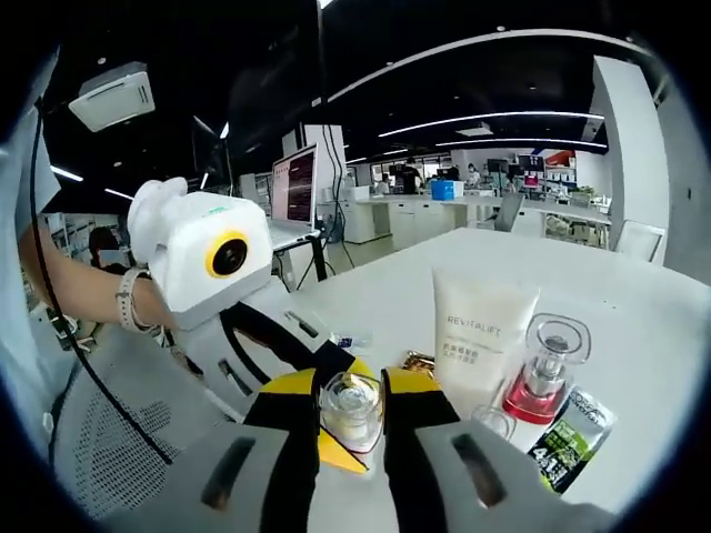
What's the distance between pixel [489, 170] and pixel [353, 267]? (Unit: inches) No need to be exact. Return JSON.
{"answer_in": 162}

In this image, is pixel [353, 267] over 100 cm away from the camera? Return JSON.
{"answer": true}

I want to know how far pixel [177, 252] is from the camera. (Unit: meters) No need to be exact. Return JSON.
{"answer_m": 0.09}

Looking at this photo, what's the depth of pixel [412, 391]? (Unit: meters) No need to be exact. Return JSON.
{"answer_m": 0.08}

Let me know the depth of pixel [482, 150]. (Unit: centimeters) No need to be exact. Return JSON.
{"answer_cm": 457}

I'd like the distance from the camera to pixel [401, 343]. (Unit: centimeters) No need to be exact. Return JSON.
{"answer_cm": 35}

